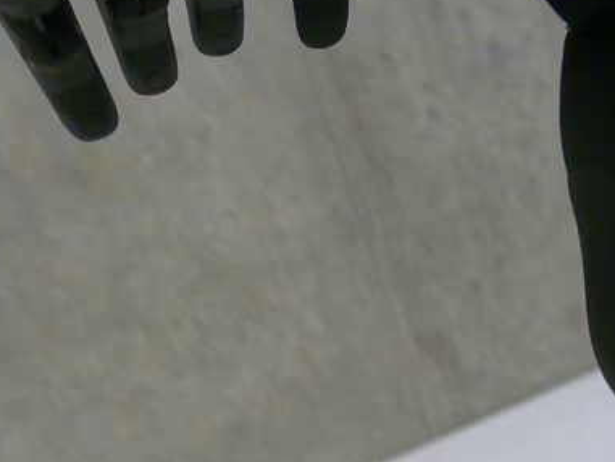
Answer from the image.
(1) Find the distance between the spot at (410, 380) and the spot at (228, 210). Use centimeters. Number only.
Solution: 27.7
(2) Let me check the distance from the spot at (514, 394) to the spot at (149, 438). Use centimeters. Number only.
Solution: 41.7
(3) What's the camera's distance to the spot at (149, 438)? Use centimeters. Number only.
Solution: 65.5
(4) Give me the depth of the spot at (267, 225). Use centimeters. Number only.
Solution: 68.0
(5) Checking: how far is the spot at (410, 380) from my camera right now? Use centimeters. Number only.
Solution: 70.4
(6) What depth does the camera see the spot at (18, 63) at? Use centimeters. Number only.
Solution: 63.9
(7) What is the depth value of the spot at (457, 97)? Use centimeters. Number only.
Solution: 72.0
